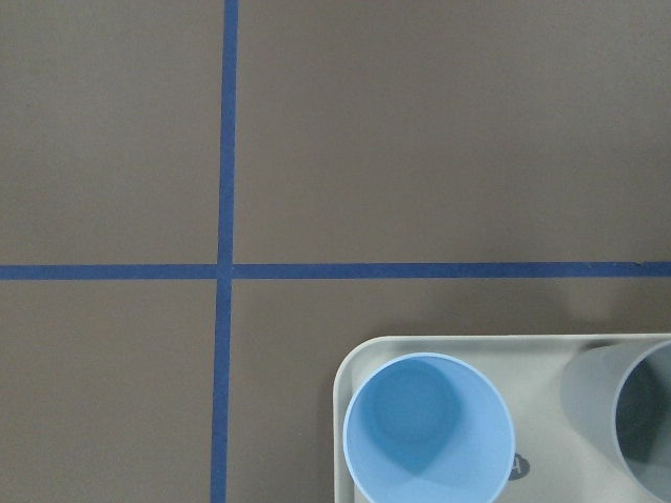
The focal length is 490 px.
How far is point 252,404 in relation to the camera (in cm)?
30.9

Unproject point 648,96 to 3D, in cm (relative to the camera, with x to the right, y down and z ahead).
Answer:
(20.8, -10.4, 32.5)

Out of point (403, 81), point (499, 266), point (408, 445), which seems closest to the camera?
point (408, 445)

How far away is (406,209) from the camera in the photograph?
322 millimetres

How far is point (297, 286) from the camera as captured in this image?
12.52 inches

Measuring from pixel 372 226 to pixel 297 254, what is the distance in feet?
0.171

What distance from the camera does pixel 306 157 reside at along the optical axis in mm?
330

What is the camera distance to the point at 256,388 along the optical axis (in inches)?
12.22

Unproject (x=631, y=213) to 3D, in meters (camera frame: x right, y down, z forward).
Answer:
(0.191, -0.025, 0.315)

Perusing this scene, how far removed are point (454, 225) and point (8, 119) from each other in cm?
31.7

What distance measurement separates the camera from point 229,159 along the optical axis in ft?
1.089

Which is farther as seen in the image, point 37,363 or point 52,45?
point 52,45

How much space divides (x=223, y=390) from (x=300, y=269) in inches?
3.59

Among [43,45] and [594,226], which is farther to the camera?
[43,45]

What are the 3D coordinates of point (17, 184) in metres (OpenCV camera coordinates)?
(-0.219, -0.046, 0.336)

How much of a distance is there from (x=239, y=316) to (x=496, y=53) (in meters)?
0.247

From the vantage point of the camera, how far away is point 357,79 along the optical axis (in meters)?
0.336

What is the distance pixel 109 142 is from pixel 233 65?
0.101 m

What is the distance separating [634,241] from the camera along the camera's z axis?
12.30 inches

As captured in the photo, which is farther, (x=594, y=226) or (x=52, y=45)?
(x=52, y=45)

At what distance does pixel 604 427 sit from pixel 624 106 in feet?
0.700

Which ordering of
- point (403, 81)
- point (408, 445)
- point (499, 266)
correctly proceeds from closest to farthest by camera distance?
point (408, 445)
point (499, 266)
point (403, 81)

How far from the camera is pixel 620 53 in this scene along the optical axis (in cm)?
33.0
